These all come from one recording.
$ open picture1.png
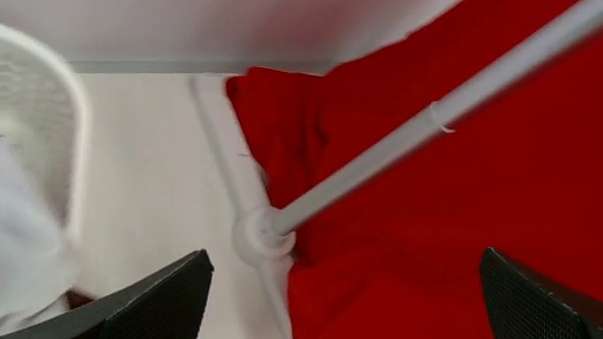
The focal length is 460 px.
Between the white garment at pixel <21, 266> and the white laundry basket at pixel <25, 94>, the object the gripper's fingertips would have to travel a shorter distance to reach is the white garment.
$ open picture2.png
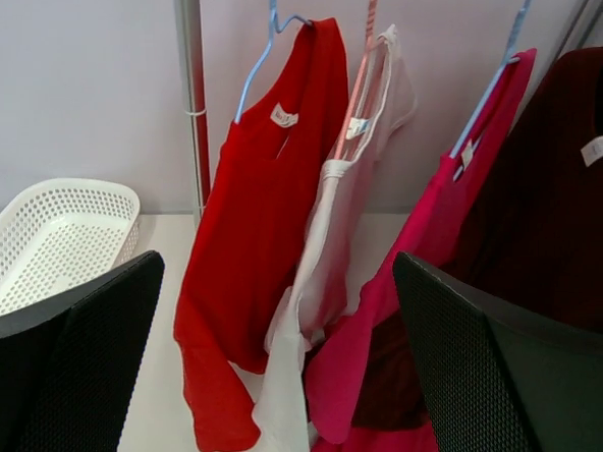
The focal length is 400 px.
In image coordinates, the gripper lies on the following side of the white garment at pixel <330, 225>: left.
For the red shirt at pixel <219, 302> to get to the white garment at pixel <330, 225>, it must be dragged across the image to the right.
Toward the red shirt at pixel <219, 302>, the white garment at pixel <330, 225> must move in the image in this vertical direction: down.
